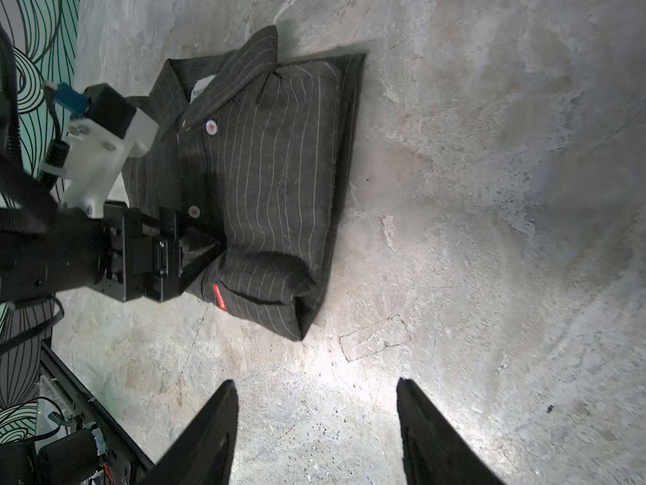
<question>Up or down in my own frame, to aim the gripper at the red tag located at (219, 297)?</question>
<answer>down</answer>
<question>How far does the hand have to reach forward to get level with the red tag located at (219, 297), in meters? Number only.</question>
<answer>0.150</answer>
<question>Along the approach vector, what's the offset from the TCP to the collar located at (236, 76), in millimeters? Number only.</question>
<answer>218</answer>
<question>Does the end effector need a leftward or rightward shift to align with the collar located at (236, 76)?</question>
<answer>left</answer>
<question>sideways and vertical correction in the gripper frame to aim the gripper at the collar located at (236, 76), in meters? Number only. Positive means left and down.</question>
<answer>+0.066, -0.100</answer>
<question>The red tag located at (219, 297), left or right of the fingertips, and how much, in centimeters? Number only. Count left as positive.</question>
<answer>+8.8</answer>
